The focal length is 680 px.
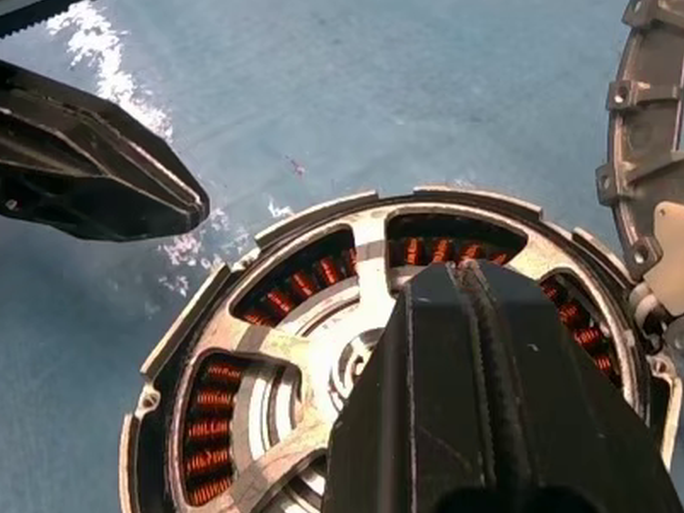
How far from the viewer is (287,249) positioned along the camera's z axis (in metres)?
0.141

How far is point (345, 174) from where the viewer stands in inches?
7.97

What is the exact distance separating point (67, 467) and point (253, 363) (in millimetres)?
62

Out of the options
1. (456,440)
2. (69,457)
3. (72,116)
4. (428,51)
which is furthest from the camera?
(428,51)

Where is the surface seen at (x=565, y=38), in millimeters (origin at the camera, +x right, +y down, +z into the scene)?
(75, -73, 218)

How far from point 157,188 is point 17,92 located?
1.51 inches

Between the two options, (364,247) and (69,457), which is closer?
(364,247)

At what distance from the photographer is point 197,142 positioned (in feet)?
0.768

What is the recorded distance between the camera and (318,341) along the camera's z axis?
0.426 ft

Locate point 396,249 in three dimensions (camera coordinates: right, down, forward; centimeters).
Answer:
(1.1, -0.2, 14.0)

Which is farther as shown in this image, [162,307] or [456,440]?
[162,307]

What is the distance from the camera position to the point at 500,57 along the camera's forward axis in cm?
21.9

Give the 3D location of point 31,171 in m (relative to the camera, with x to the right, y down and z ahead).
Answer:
(-0.059, -0.016, 0.132)

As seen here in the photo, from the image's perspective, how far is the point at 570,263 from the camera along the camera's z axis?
12.3 centimetres

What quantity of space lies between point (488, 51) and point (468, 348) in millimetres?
173

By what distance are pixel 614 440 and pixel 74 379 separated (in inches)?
5.99

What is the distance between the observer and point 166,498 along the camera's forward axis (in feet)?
0.387

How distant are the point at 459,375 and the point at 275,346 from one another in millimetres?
65

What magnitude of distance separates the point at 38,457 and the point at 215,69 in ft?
0.502

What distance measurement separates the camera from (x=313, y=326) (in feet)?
0.440

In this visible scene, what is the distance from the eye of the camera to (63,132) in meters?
0.133

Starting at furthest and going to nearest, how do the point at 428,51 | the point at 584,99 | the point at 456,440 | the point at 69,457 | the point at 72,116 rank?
the point at 428,51 > the point at 584,99 > the point at 69,457 > the point at 72,116 > the point at 456,440

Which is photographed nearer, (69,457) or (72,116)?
(72,116)
